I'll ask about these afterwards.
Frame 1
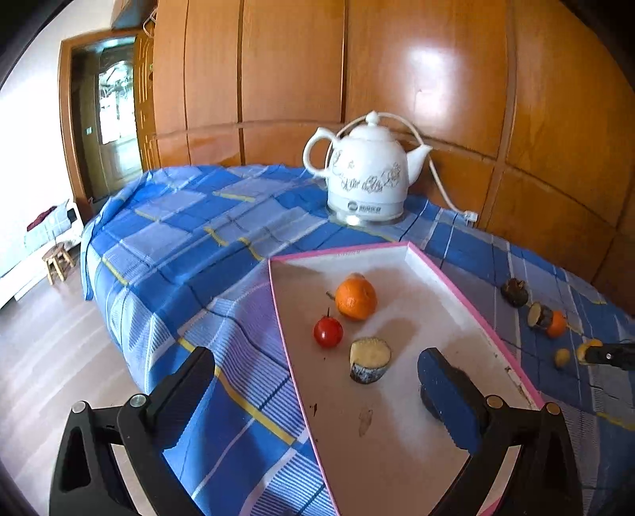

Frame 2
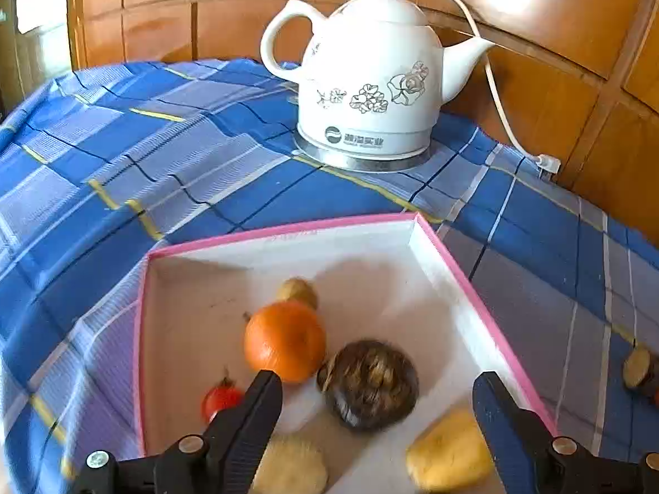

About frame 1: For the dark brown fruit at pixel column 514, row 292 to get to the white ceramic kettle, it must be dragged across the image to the left.
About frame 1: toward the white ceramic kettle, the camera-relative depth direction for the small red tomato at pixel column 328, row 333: farther
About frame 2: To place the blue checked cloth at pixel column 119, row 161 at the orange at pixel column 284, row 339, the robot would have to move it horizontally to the right in the image.
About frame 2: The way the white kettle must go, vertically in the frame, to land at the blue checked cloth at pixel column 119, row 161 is down.
